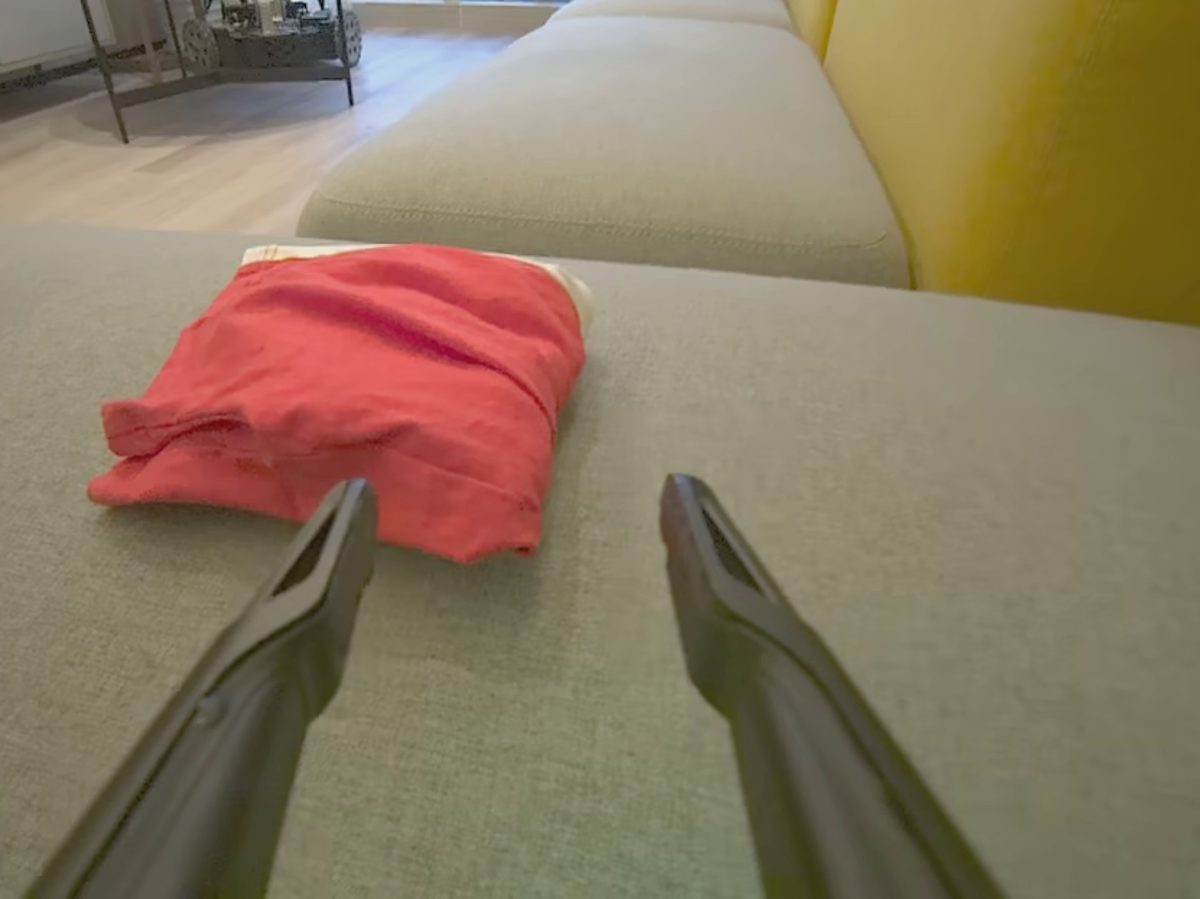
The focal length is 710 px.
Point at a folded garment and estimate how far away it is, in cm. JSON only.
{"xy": [367, 386], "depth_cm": 21.8}
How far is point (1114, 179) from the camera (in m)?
0.46
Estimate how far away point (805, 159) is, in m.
0.69
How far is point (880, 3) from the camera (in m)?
0.95
